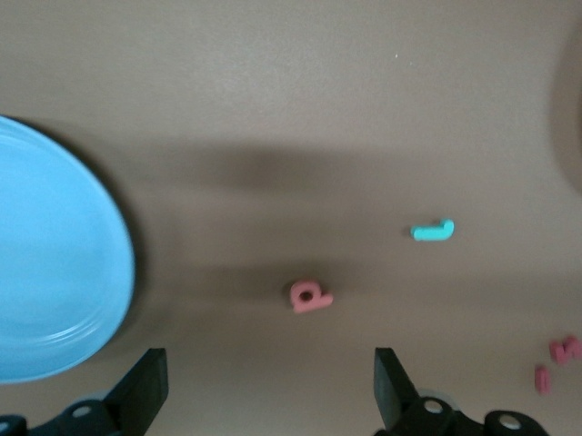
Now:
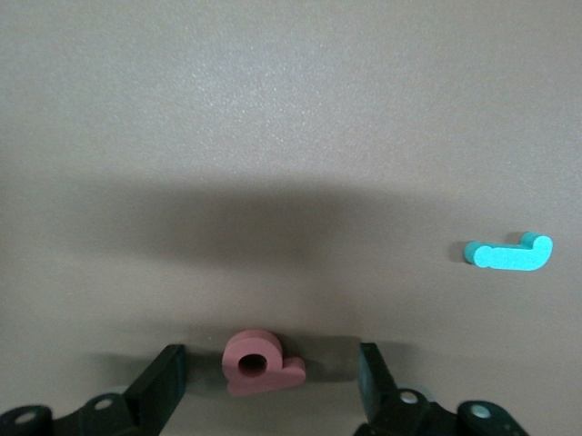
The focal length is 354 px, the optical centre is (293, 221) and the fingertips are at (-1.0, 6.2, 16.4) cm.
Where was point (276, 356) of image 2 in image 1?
[317, 291]
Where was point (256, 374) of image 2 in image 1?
[308, 301]
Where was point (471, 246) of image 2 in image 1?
[412, 228]
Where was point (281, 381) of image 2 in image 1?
[320, 304]
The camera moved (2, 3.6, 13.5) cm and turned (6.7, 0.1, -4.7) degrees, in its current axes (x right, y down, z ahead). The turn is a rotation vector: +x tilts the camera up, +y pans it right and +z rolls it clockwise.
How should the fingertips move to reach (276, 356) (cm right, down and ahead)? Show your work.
Match in image 1: (317, 291)
Lens distortion: small
With the camera's turn undone = (317, 291) rotated by (-6.7, -0.1, 4.7) degrees = (309, 337)
Parallax in x = 309 - 276 = 33 px
Pixels from centre = 309 - 293 = 16 px
Depth = (focal length · move right - pixels from centre · move ahead) / parallax = (354 · 2 - 16 · 13.5) / 33 = (708 - 216) / 33 = 492 / 33 = 14.9 cm
Right of the camera = (x - centre x) · depth / focal length = (276 - 293) · 14.9 / 354 = -0.7 cm
Down from the camera = (y - centre y) · depth / focal length = (356 - 221) · 14.9 / 354 = 5.7 cm
From the fingertips = (right, down, depth) - fingertips = (-0.7, 5.7, 14.9) - (-1.0, 6.2, 16.4) = (0.3, -0.5, -1.5) cm
Between the fingers? yes
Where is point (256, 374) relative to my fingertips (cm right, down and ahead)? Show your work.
Match in image 1: (308, 301)
Lens distortion: small
With the camera's turn undone = (308, 301) rotated by (-6.7, -0.1, 4.7) degrees = (299, 347)
Parallax in x = 299 - 256 = 43 px
Pixels from centre = 299 - 293 = 6 px
Depth = (focal length · move right - pixels from centre · move ahead) / parallax = (354 · 2 - 6 · 13.5) / 43 = (708 - 81) / 43 = 627 / 43 = 14.6 cm
Right of the camera = (x - centre x) · depth / focal length = (256 - 293) · 14.6 / 354 = -1.5 cm
Down from the camera = (y - centre y) · depth / focal length = (374 - 221) · 14.6 / 354 = 6.3 cm
From the fingertips = (right, down, depth) - fingertips = (-1.5, 6.3, 14.6) - (-1.0, 6.2, 16.4) = (-0.5, 0.1, -1.8) cm
Between the fingers? yes
